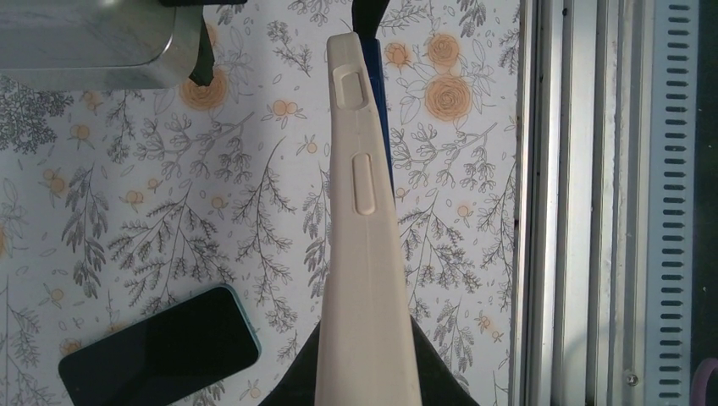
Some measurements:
what is distance of the spot at pixel x=127, y=209 to the camera 29.7 cm
what is distance of the spot at pixel x=29, y=171 to the camera 29.4 cm
what is distance of the spot at pixel x=444, y=97 to the camera 30.8 cm
what is distance of the spot at pixel x=183, y=198 to the camera 29.8 cm
what is distance of the spot at pixel x=615, y=116 to the camera 30.9 cm
what is distance of the spot at pixel x=597, y=271 to the camera 30.8 cm
camera to the spot at pixel x=452, y=182 distance pls 30.7 cm
